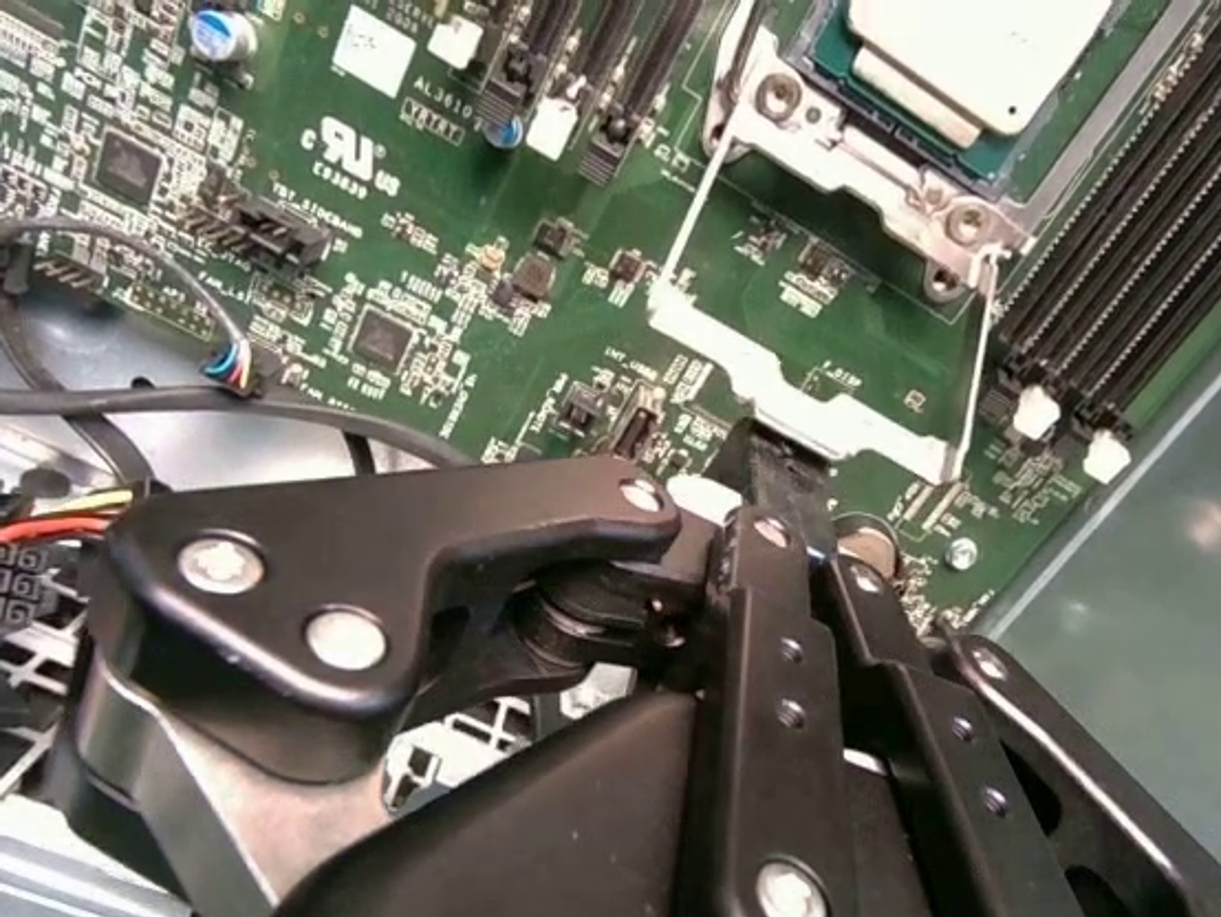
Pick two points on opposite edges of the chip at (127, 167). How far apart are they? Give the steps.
Real span: about 1.1 cm
Opposite edges: (116, 193), (138, 142)
Span in the image = sqrt((138 - 116)^2 + (193 - 142)^2) = 56 px
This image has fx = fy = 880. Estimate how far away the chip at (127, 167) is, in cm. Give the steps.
Depth = focal length * real span / span in the image = 880 * 1.1 / 56 = 17.3 cm
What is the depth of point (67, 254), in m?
0.184
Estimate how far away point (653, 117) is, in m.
0.173
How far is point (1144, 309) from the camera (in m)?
0.189
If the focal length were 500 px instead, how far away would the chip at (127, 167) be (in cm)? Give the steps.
Depth = focal length * real span / span in the image = 500 * 1.1 / 56 = 9.8 cm
